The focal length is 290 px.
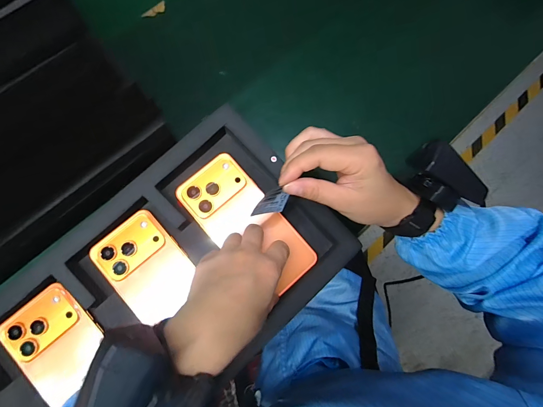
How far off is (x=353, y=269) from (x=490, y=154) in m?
1.053

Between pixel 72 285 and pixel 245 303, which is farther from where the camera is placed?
pixel 72 285

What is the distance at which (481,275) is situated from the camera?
0.277m

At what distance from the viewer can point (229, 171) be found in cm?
32.5

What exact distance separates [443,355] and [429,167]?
3.509 feet

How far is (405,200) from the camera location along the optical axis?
25.6 cm

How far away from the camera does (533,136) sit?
3.890ft

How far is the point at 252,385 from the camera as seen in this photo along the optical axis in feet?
1.343

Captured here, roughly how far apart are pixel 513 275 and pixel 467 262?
4.9 centimetres

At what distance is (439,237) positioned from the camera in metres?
0.264

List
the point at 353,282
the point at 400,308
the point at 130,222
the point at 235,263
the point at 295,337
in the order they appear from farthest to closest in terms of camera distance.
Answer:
1. the point at 400,308
2. the point at 353,282
3. the point at 295,337
4. the point at 130,222
5. the point at 235,263

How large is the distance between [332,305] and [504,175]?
3.855ft

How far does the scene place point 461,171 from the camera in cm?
25.3

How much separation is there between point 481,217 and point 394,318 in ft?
3.185

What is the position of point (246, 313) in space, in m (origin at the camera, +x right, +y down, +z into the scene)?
(-0.019, 0.083, 0.219)

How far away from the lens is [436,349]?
1.025 metres

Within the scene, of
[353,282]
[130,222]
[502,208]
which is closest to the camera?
[502,208]

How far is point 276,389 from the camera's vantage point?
0.387 meters

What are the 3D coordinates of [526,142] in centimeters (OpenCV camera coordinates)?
(105.1, -25.3, 118.6)

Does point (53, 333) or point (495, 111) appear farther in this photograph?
point (495, 111)

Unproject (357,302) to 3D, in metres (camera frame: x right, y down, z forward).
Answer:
(0.151, 0.176, 0.508)

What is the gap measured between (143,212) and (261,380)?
11.40 inches

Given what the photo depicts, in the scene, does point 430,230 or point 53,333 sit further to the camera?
point 53,333
